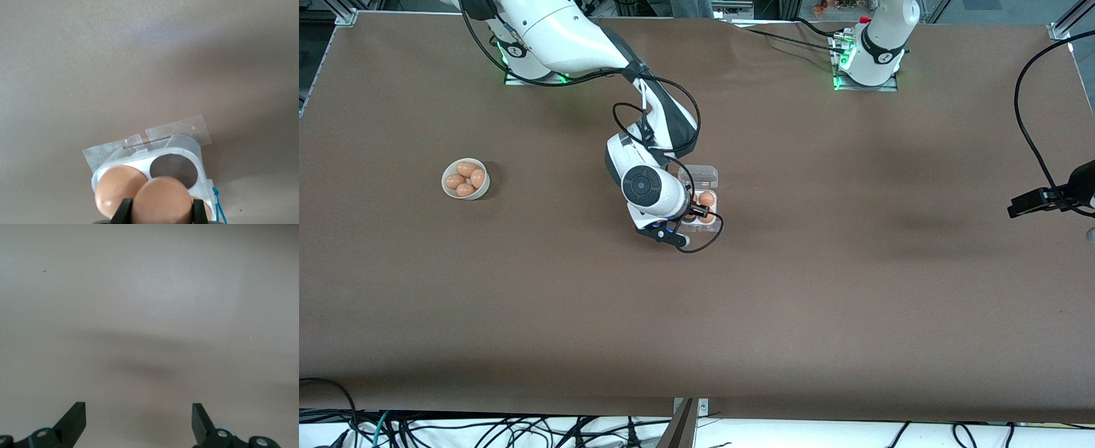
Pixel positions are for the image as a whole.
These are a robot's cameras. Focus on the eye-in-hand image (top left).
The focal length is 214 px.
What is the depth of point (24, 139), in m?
0.23
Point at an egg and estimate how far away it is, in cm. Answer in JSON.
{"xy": [161, 214], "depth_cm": 13.1}
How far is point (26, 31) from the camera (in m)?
0.18
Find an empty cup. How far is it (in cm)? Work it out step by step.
Pixel: (175, 170)
Opposite edges: (152, 162), (197, 175)
Apparent size = √((197 − 152)² + (175 − 162)²) = 47 px
Physical size ≈ 4.0 cm
Depth = focal length × physical size ÷ apparent size = 214 × 4.0 ÷ 47 = 18.2 cm
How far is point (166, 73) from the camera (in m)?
0.18
